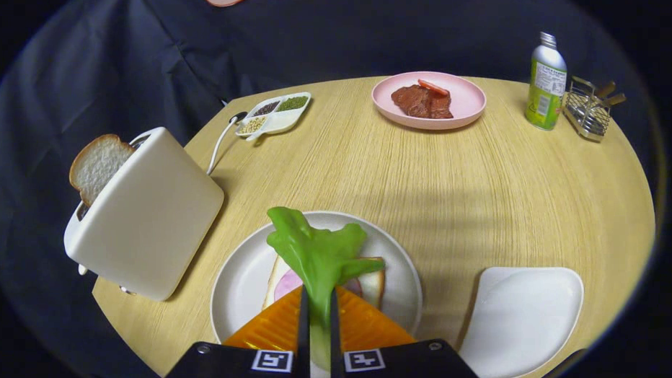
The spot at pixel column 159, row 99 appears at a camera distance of 73.4 cm.
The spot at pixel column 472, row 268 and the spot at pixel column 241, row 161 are 41.1 cm apart.
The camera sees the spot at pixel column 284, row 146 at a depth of 41.1 cm.
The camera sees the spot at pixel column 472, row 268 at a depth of 18.8 cm.
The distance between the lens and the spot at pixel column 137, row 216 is 19.1 cm.
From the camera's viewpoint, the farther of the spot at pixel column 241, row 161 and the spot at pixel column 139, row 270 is the spot at pixel column 241, row 161.
